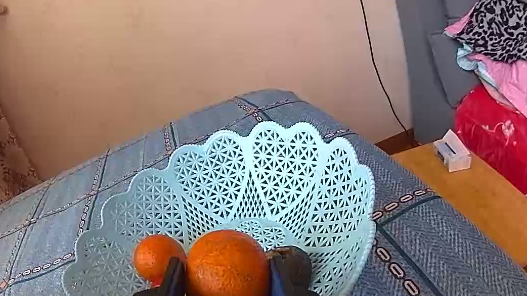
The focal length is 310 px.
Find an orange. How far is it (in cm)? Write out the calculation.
Pixel: (227, 266)
Edges: (187, 278), (269, 278)
Apparent size = 269 - 187 = 82 px
True size ≈ 3.1 cm
Distance = focal length × true size / apparent size = 310 × 3.1 / 82 = 11.7 cm
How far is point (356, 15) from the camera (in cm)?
110.3
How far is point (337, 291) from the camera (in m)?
0.130
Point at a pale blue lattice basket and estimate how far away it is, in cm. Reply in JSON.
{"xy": [277, 184], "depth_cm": 25.5}
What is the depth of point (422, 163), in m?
0.899
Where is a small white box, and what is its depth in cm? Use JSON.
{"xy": [451, 152], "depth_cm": 82.0}
